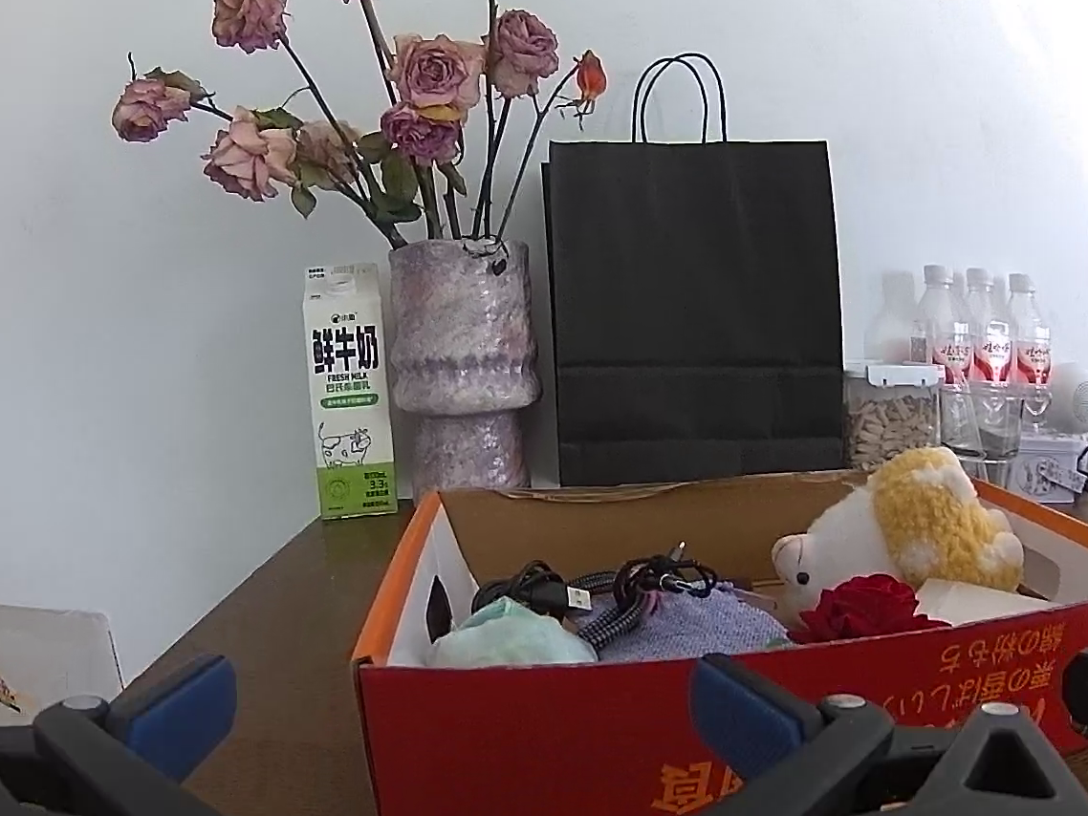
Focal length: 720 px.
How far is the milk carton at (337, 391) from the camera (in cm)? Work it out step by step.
Real size ≈ 6.9 cm
Edge pixels: (311, 394), (386, 388)
Size in the image = √((386 - 311)² + (394 - 388)²) = 75 px
Distance = focal length × real size / size in the image = 720 × 6.9 / 75 = 66.2 cm
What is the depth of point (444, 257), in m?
0.576
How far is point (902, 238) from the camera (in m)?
0.622
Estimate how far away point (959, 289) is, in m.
0.589
